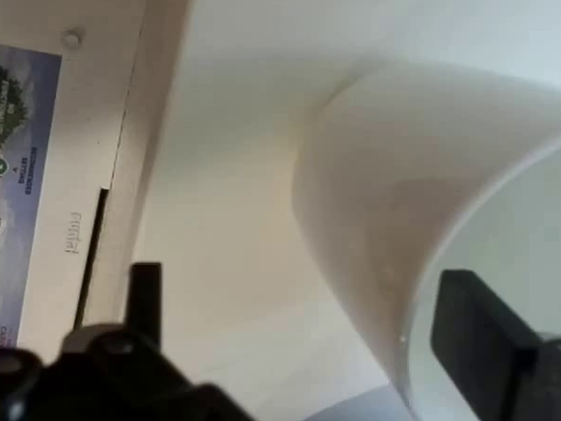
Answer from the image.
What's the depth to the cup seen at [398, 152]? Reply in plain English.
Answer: The picture puts the cup seen at [398, 152] at a depth of 18.6 cm.
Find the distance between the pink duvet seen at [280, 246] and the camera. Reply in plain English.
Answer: I can't tell, because I don't see any pink duvet.
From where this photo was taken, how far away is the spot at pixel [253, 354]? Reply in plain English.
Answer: The camera's distance to the spot at pixel [253, 354] comes out to 26.9 cm.
